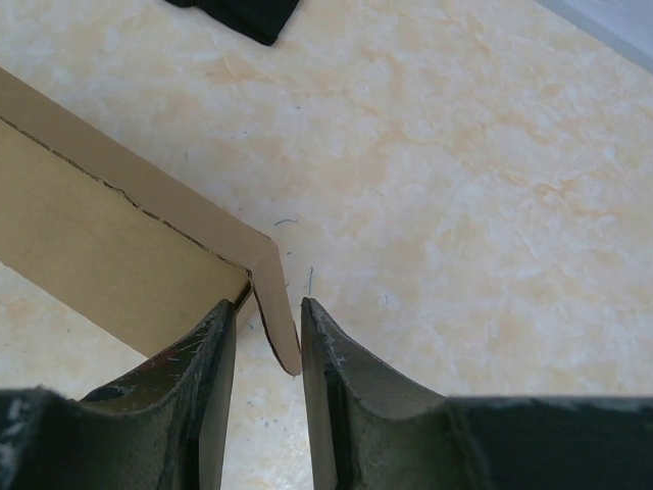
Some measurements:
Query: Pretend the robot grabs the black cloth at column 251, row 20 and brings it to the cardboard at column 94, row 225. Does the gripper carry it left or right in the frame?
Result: left
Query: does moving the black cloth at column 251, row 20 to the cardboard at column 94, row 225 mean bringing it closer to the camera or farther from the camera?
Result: closer
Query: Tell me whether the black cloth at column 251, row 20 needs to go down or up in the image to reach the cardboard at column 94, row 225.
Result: down
